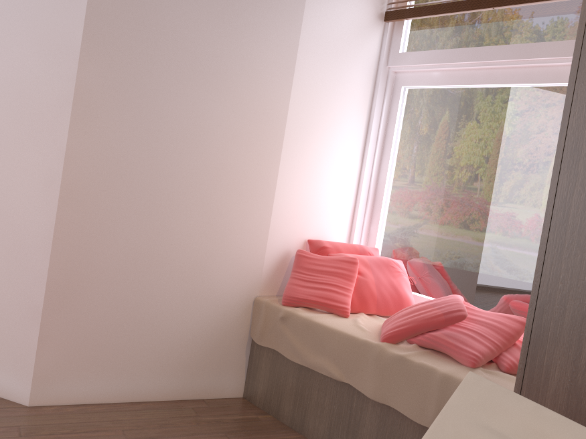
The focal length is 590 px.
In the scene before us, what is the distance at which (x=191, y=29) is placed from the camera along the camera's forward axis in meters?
2.70

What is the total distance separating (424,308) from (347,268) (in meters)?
0.57

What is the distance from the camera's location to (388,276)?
307 cm

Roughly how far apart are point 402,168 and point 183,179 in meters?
1.25

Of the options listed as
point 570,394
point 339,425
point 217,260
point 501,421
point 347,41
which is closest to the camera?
point 501,421

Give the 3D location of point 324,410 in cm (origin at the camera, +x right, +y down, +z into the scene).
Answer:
(14, 84, 263)

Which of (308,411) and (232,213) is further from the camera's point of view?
(232,213)

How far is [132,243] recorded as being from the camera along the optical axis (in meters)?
2.71

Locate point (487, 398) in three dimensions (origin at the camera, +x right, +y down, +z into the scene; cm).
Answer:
(42, 39, 129)

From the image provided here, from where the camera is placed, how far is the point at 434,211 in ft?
10.3

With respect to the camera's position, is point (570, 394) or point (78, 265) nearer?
point (570, 394)

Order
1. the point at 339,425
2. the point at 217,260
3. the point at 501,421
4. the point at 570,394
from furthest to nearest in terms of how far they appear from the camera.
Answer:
the point at 217,260, the point at 339,425, the point at 570,394, the point at 501,421

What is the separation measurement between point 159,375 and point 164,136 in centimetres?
113

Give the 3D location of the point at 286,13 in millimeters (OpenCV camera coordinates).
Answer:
(-33, -1014, 2906)

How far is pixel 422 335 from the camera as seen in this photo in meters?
2.45

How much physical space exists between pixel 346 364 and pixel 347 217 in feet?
3.47

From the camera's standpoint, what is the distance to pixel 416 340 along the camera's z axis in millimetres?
2471

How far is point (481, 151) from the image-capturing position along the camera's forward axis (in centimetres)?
295

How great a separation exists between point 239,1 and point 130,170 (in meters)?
0.95

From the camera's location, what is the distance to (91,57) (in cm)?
252

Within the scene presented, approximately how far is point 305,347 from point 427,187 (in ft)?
3.64

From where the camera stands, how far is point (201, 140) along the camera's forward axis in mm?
2791

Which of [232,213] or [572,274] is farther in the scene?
[232,213]
